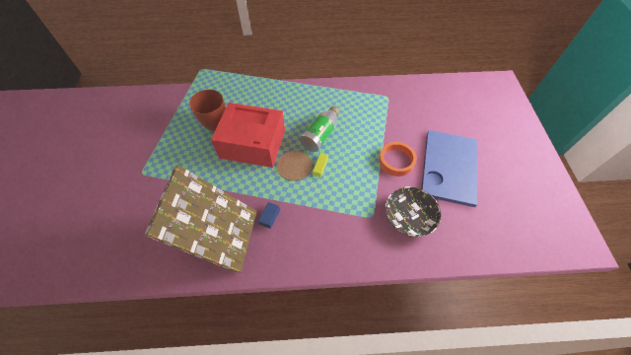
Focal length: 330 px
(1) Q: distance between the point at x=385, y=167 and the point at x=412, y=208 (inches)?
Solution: 4.8in
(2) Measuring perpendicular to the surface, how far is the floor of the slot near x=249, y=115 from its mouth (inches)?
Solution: 0.4in
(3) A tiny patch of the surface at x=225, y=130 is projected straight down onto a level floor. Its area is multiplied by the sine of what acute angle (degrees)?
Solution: 90°
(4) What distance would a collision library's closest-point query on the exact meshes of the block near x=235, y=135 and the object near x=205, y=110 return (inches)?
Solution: 0.3in
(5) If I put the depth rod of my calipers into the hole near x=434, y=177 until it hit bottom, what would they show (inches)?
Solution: 0.4in
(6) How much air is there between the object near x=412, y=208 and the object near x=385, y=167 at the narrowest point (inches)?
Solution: 2.0in
